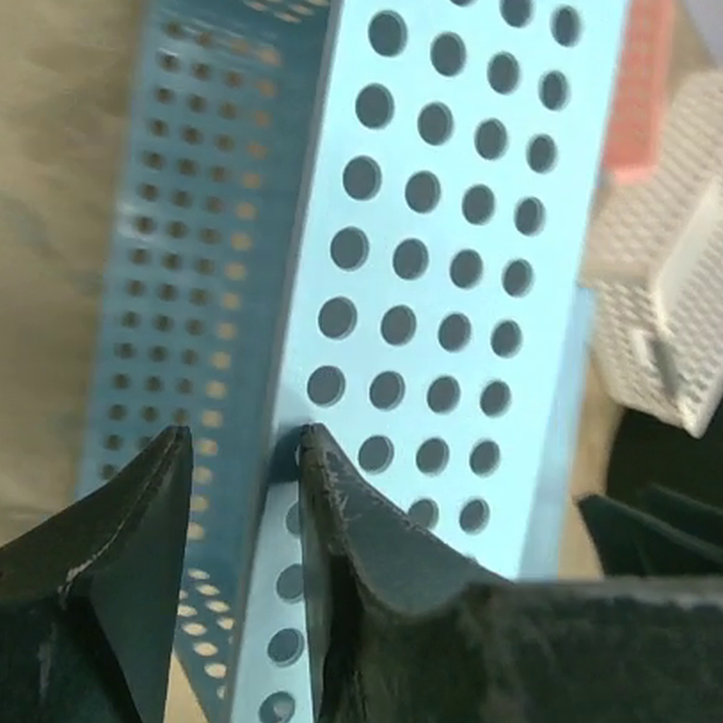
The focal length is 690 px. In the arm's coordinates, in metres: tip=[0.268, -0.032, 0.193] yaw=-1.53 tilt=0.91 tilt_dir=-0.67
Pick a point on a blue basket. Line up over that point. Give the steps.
Blue basket: at (357, 183)
Going straight down, the gripper lands at: (244, 438)
Gap right in the image ≈ 0.024 m
Gap up in the image ≈ 0.053 m
Image right, in the arm's axes = (cos(yaw), sin(yaw)) = (cos(-1.53), sin(-1.53)) = (0.041, -0.999)
Image up, in the arm's axes = (-sin(yaw), cos(yaw)) = (0.999, 0.041)
Move = gap right · image right + gap up · image up = 0.024 · (0.041, -0.999) + 0.053 · (0.999, 0.041) = (0.054, -0.022) m
New position = tip + move = (0.268, -0.032) + (0.054, -0.022) = (0.322, -0.054) m
Length of the move = √(0.054² + (-0.022)²) = 0.058 m
Lined up already (within 0.02 m)? 0.058 ≥ 0.02, so no
